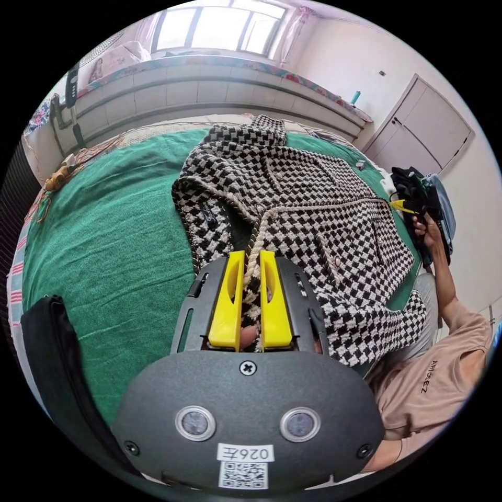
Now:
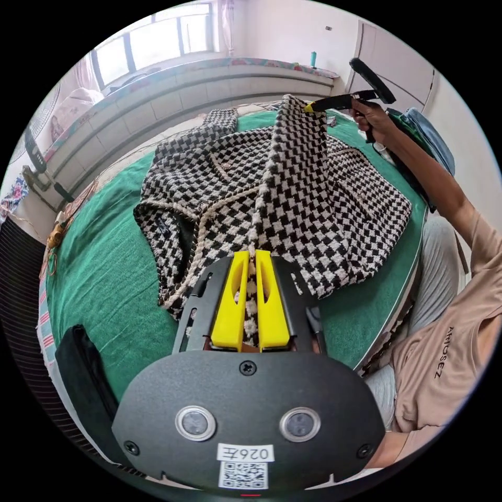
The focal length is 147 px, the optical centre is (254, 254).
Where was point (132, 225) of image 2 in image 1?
[162, 197]
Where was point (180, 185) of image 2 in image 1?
[238, 177]
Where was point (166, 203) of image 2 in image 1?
[215, 189]
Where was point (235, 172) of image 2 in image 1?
[286, 185]
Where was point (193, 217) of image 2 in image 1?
[247, 216]
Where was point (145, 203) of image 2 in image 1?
[191, 180]
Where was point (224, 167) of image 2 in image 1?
[276, 176]
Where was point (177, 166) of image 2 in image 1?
[230, 155]
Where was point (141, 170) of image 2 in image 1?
[183, 143]
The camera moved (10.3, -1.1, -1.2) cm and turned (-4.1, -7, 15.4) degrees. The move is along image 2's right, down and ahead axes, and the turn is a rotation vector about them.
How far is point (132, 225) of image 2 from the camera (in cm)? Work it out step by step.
In image 1: (162, 197)
Lens distortion: too large to triangulate
Estimated depth ≈ 25.2 cm
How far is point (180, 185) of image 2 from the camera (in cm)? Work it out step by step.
In image 1: (238, 177)
Lens distortion: too large to triangulate
Estimated depth ≈ 24.0 cm
